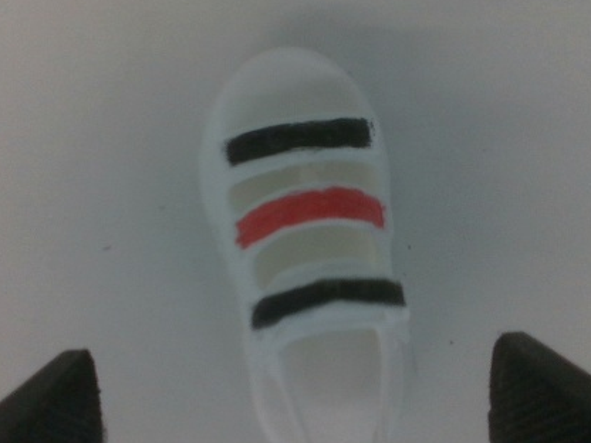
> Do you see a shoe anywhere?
yes
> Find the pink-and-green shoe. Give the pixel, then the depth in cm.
No pink-and-green shoe in view, so I can't say.
